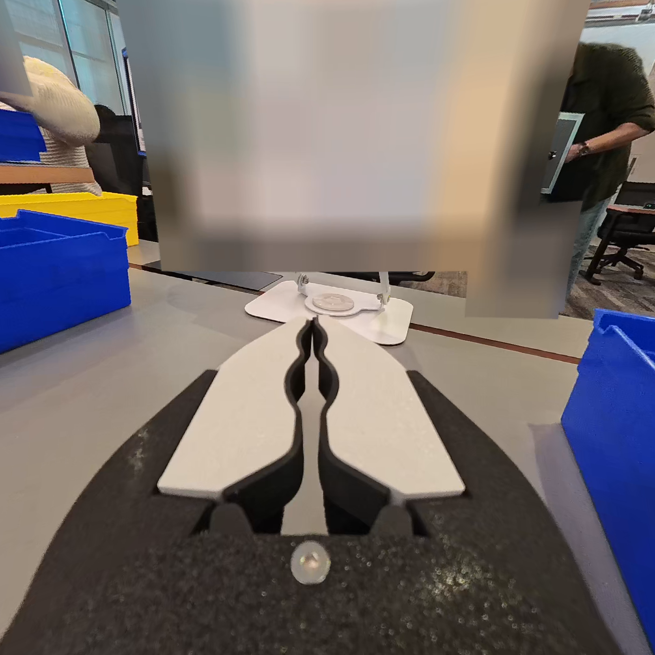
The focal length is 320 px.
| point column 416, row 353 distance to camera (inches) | 15 |
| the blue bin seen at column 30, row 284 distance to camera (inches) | 12 |
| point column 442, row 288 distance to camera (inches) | 119 |
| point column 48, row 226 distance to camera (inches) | 18 |
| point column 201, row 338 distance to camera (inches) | 14 |
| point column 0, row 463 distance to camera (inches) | 8 |
